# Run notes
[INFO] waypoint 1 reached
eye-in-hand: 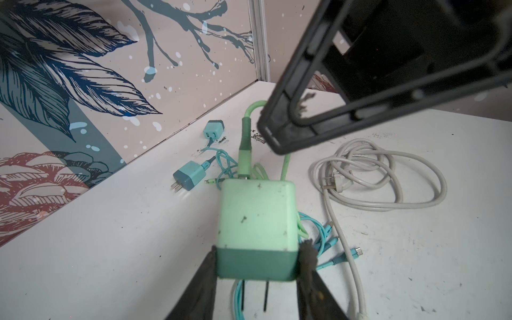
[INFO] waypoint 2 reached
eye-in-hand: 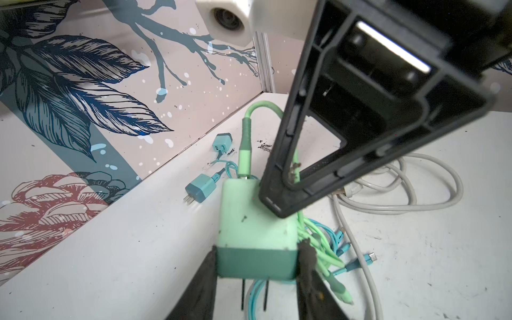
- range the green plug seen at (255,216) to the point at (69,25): 504 millimetres
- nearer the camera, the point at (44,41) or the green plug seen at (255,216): the green plug seen at (255,216)
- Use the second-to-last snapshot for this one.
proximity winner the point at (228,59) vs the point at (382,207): the point at (382,207)
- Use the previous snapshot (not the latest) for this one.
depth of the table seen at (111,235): 295 millimetres
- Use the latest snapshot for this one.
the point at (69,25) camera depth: 339 millimetres
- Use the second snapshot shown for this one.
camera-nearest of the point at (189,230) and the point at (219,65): the point at (189,230)
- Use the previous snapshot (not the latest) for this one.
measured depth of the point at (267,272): 83 millimetres
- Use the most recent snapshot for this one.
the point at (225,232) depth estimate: 87 millimetres
